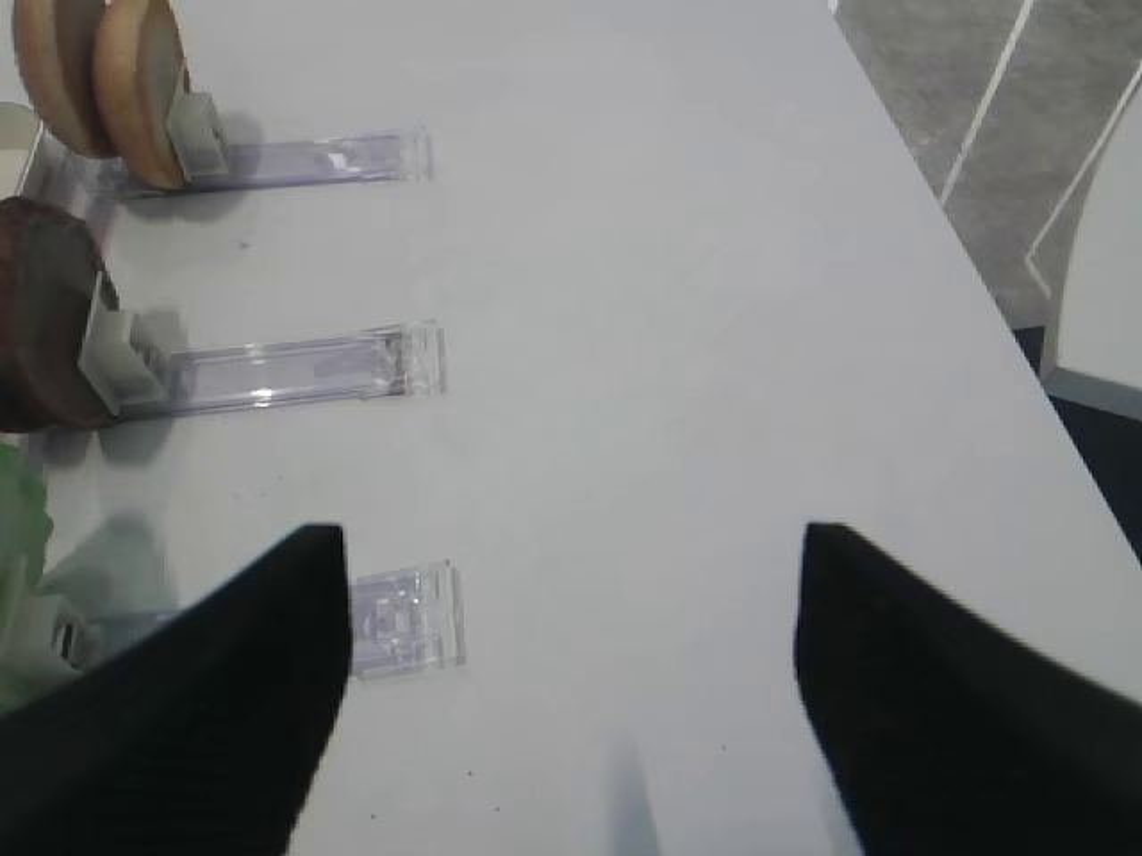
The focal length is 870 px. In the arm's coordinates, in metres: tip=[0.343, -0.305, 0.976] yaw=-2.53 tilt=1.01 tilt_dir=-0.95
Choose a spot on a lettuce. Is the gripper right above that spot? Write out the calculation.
Lettuce: pixel (15, 537)
Spot straight below the gripper: (570, 846)
Error right in the picture ≈ -0.183 m
Error up in the picture ≈ 0.082 m
Picture right, in the arm's axes = (cos(yaw), sin(yaw)) = (cos(-2.53), sin(-2.53)) = (-0.819, -0.574)
Picture up, in the arm's axes = (-sin(yaw), cos(yaw)) = (0.574, -0.819)
Move = error right × picture right + error up × picture up = -0.183 × (-0.819, -0.574) + 0.082 × (0.574, -0.819) = (0.197, 0.038) m
New position = tip + move = (0.343, -0.305) + (0.197, 0.038) = (0.540, -0.267) m
Length of the move = √(0.197² + 0.038²) = 0.201 m
Lined up (within 0.02 m)? 0.201 ≥ 0.02, so no
